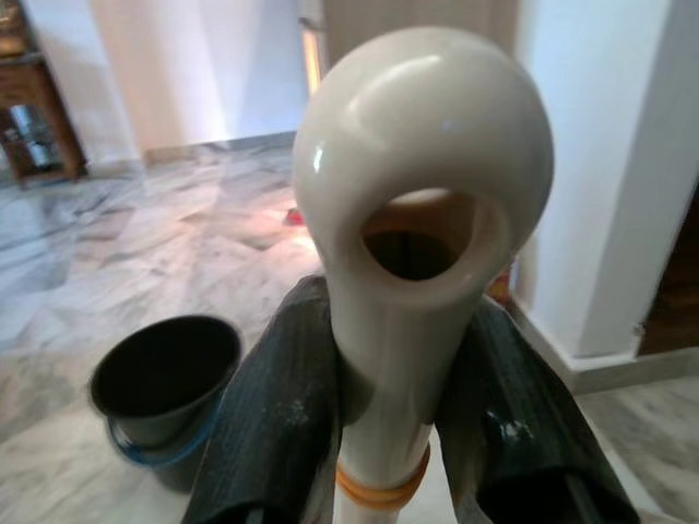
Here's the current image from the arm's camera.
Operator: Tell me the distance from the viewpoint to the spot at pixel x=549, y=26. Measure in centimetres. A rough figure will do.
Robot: The camera is 89 centimetres from the spot at pixel x=549, y=26.
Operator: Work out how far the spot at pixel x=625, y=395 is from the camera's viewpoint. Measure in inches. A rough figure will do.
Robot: Depth: 39 inches.
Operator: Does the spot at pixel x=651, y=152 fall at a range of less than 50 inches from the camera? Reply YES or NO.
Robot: YES
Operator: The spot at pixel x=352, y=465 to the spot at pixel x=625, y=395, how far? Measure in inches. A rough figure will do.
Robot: About 44 inches.
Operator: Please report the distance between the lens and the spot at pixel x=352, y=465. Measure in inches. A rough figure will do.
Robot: It's about 4 inches away.
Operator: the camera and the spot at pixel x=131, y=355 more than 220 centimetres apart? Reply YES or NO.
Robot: NO
